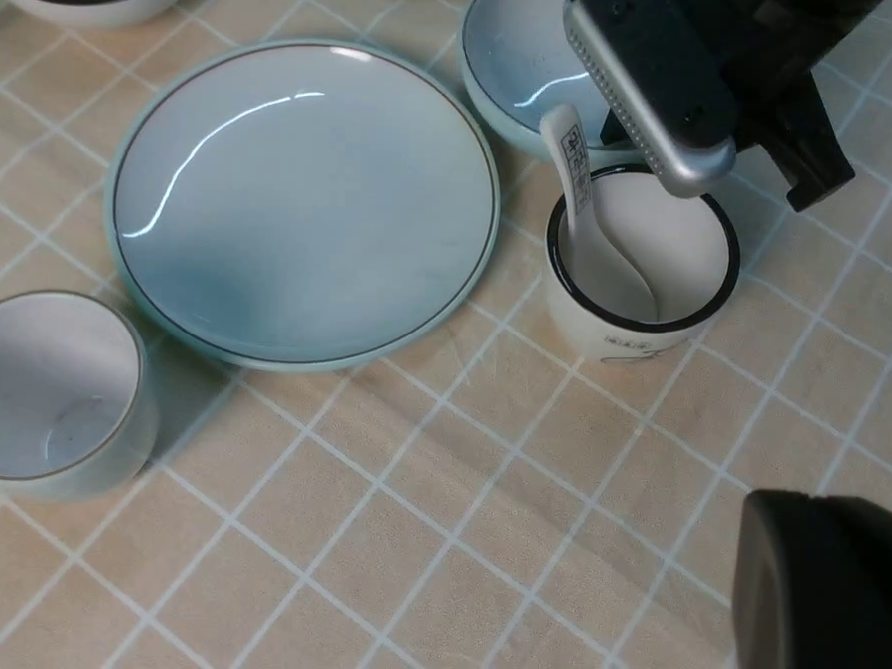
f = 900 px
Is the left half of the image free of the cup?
no

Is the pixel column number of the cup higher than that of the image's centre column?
no

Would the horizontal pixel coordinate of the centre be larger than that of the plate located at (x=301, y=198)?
yes

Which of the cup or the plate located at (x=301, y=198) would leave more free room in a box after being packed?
the cup

